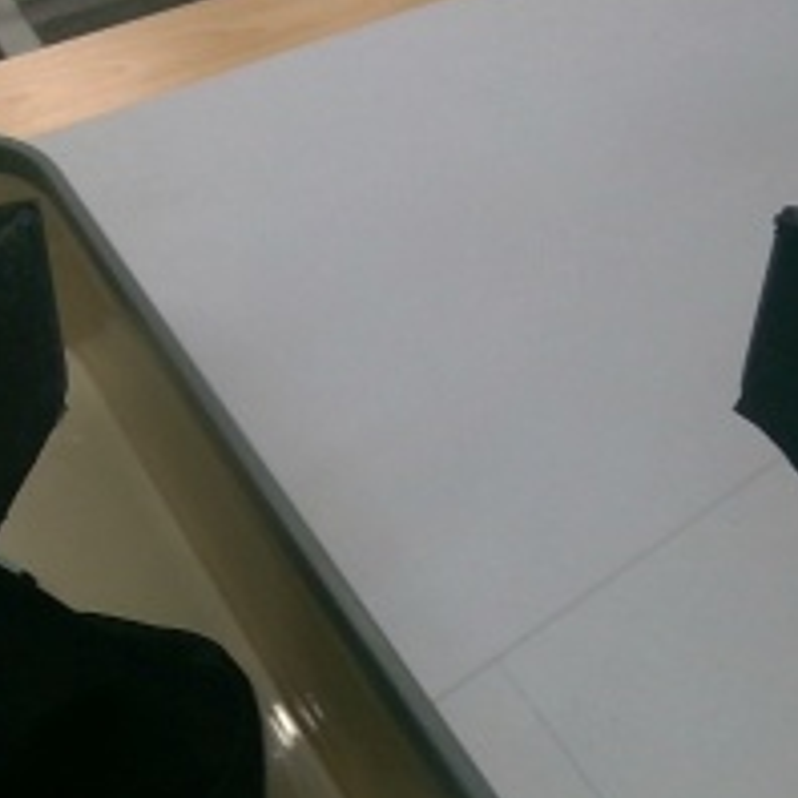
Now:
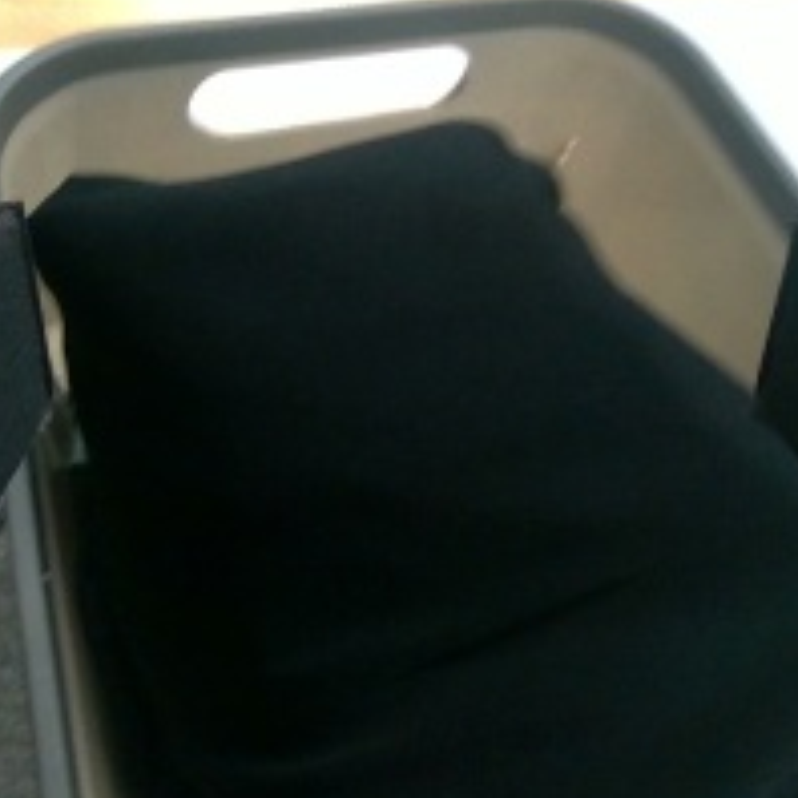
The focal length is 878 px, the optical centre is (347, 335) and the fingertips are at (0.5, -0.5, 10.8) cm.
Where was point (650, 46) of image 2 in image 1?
[28, 168]
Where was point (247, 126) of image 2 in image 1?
out of view
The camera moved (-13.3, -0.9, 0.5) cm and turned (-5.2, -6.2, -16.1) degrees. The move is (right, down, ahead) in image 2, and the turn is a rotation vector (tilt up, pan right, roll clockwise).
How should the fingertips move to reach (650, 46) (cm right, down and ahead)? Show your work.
Match in image 1: (28, 168)
Lens distortion: small
With the camera's turn undone = (28, 168) rotated by (5.2, 6.2, 16.1) degrees = (193, 22)
Disparity in x = 193 − 650 = -457 px
Pixels from centre = 193 − 347 = -154 px
Depth = (focal length × move right − pixels from centre × move ahead) / disparity = (878 × (-13.3) − (-154) × 0.5) / (-457) = (-11677.4 − (-77)) / (-457) = -11600.4 / (-457) = 25.4 cm
Right of the camera = (x − centre x) × depth / focal length = (650 − 347) × 25.4 / 878 = 8.8 cm
Down from the camera = (y − centre y) × depth / focal length = (46 − 335) × 25.4 / 878 = -8.4 cm
Offset = (right, down, depth) − fingertips = (8.8, -8.4, 25.4) − (0.5, -0.5, 10.8) = (8.3, -7.9, 14.6) cm
Would closing now pinch that exact spot? no
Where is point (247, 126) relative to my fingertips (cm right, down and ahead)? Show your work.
Match in image 1: out of view, so can't triangulate
Estimated depth ≈ 25.6 cm
Right of the camera = (x − centre x) × depth / focal length = (247 − 347) × 25.6 / 878 = -2.9 cm
Down from the camera = (y − centre y) × depth / focal length = (126 − 335) × 25.6 / 878 = -6.1 cm
Offset = (right, down, depth) − fingertips = (-2.9, -6.1, 25.6) − (0.5, -0.5, 10.8) = (-3.4, -5.6, 14.8) cm
Would closing now pinch that exact spot? no
